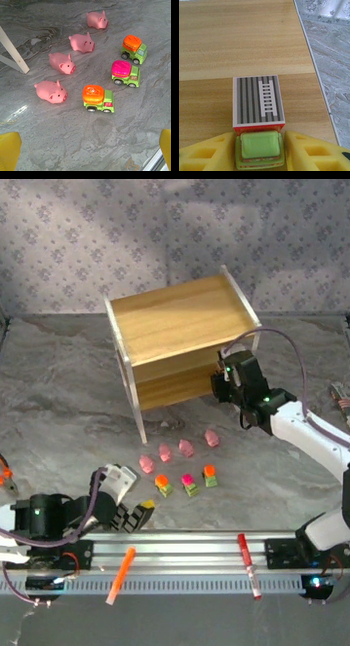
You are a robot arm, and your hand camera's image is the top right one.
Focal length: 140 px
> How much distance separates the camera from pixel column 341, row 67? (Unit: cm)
Approximately 33.0 centimetres.
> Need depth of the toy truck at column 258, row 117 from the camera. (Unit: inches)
Approximately 2.7 inches.
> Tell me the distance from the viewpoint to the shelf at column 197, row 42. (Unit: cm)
Approximately 13.8 centimetres.
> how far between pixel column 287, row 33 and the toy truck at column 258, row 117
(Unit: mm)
Approximately 109 millimetres.
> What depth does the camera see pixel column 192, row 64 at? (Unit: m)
Approximately 0.126 metres.
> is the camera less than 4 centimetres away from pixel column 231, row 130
No.
